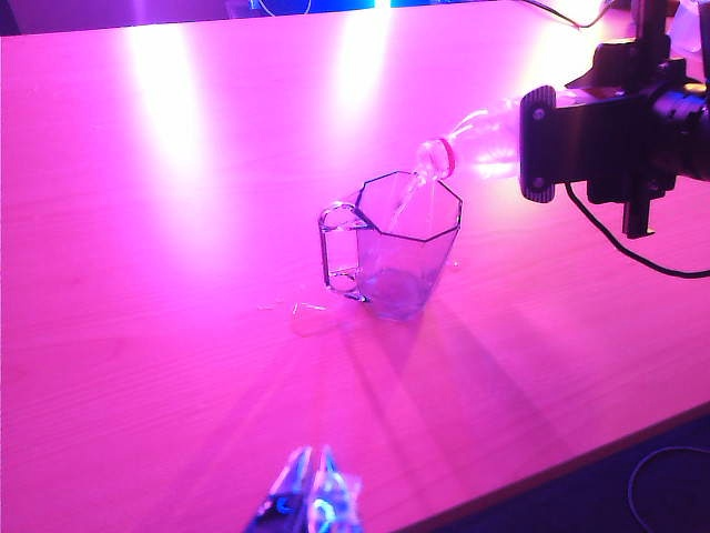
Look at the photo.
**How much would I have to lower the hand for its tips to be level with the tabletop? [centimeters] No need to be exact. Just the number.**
25

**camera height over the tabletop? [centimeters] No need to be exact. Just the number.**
34

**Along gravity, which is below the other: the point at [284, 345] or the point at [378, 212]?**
point at [284, 345]

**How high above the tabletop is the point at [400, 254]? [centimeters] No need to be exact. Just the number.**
9

